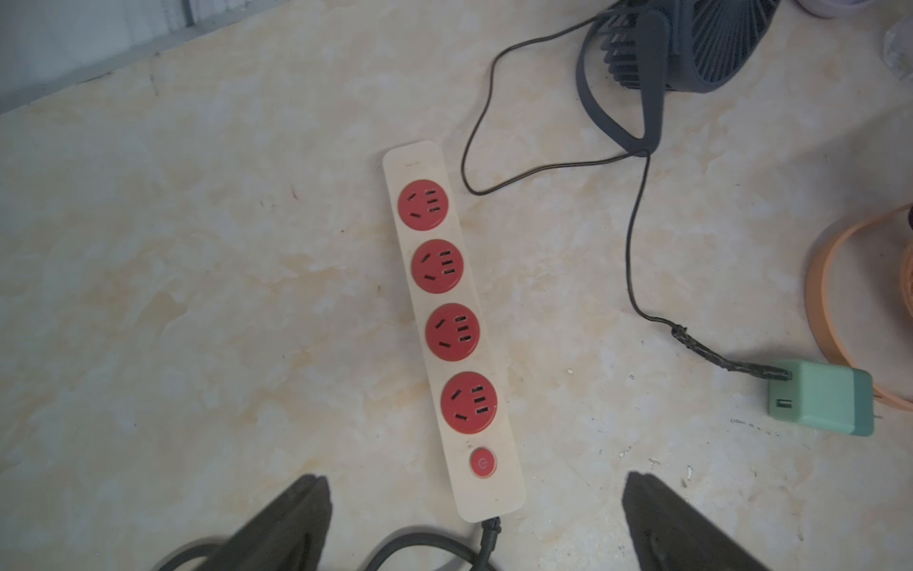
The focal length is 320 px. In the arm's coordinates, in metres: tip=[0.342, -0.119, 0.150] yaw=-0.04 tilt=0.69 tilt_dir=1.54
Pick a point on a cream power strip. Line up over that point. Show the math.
Cream power strip: at (467, 383)
Going straight down, the gripper lands at: (469, 426)
Offset right in the image: about -0.001 m
Offset up in the image: about 0.025 m
Image right, in the arm's axes = (cos(yaw), sin(yaw)) = (cos(-0.04), sin(-0.04)) = (0.999, -0.040)
Image up, in the arm's axes = (-sin(yaw), cos(yaw)) = (0.040, 0.999)
Move = offset right * image right + offset up * image up = -0.001 * (0.999, -0.040) + 0.025 * (0.040, 0.999) = (0.000, 0.025) m
Goal = tip + move = (0.342, -0.119) + (0.000, 0.025) = (0.342, -0.094) m
Length of the move = sqrt(0.000^2 + 0.025^2) = 0.025 m
Already lined up (within 0.02 m)? 0.025 >= 0.02, so no
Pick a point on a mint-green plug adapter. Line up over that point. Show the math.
Mint-green plug adapter: at (825, 399)
Going straight down, the gripper lands at: (469, 426)
Offset right in the image: about 0.233 m
Offset up in the image: about 0.014 m
Image right, in the arm's axes = (cos(yaw), sin(yaw)) = (cos(-0.04), sin(-0.04)) = (0.999, -0.040)
Image up, in the arm's axes = (-sin(yaw), cos(yaw)) = (0.040, 0.999)
Move = offset right * image right + offset up * image up = 0.233 * (0.999, -0.040) + 0.014 * (0.040, 0.999) = (0.233, 0.005) m
Goal = tip + move = (0.342, -0.119) + (0.233, 0.005) = (0.575, -0.114) m
Length of the move = sqrt(0.233^2 + 0.005^2) = 0.233 m
Already lined up (within 0.02 m)? 0.233 >= 0.02, so no
